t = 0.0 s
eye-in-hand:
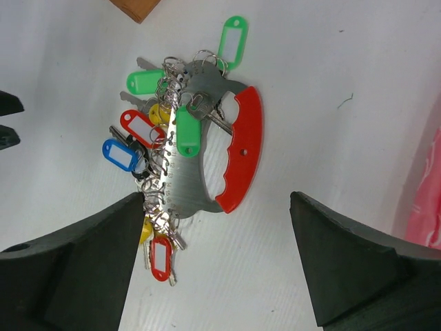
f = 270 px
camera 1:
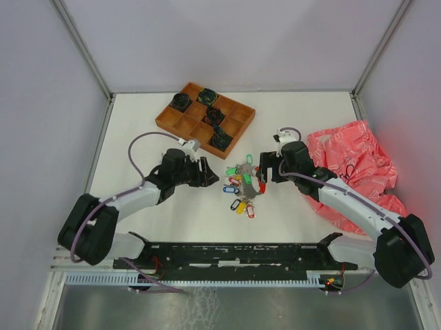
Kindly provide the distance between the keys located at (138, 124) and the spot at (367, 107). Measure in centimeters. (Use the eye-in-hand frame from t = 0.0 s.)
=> About 20.7 cm, straight-line.
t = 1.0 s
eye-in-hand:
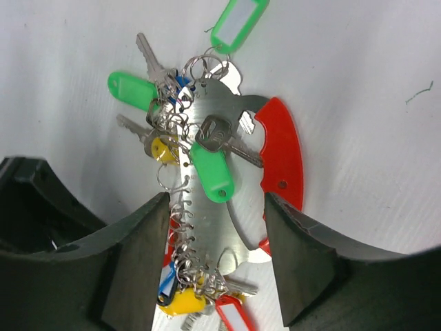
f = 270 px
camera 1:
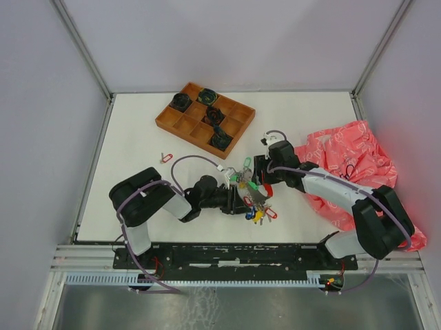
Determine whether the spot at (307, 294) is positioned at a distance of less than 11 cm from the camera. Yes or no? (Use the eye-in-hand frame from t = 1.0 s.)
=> Yes
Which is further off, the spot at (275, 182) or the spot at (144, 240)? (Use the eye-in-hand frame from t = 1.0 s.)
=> The spot at (275, 182) is the farther one.
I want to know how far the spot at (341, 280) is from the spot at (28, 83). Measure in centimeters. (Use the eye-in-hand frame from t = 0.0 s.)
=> It's about 36.5 cm.
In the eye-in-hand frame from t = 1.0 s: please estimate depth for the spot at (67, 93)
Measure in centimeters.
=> It's about 22.8 cm away.
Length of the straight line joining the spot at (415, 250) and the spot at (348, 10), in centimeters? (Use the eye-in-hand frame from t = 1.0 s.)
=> roughly 15.6 cm
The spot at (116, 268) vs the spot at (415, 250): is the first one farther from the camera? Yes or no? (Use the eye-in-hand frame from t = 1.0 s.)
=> No
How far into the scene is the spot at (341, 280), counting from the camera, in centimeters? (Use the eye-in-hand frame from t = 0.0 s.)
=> That's 8.8 cm.
